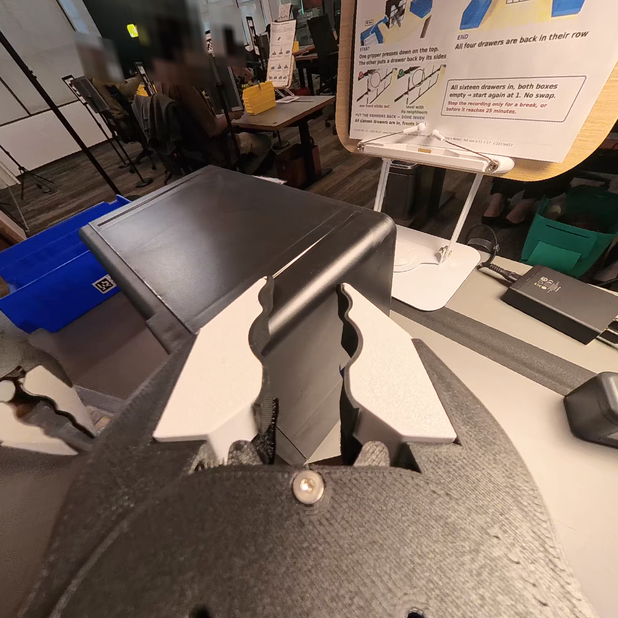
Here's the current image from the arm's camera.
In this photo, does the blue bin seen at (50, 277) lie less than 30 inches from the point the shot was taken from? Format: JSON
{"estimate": true}
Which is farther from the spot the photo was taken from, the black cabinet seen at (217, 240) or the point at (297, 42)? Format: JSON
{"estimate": "point at (297, 42)"}
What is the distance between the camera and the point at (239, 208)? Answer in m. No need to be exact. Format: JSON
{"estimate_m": 0.22}
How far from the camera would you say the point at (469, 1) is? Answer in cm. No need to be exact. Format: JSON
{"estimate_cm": 26}
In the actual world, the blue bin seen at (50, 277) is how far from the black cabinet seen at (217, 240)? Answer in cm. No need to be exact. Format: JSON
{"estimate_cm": 46}
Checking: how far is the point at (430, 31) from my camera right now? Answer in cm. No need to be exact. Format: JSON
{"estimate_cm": 29}
